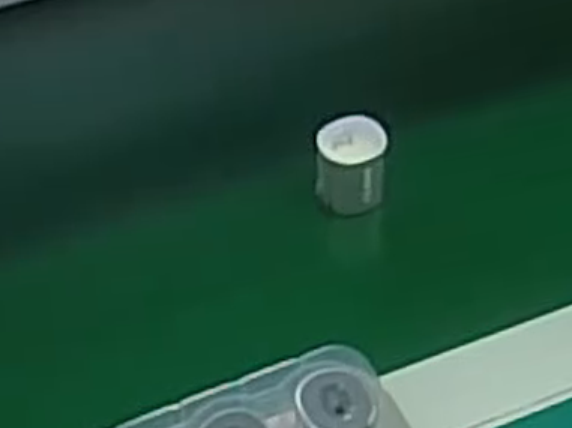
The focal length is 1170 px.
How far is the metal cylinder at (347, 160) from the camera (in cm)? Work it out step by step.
Endpoints: (351, 114), (351, 217)
Physical size ~ 4.7 cm
Apparent size = 217 - 114 = 103 px
Depth = focal length * physical size / apparent size = 1170 * 4.7 / 103 = 53.4 cm
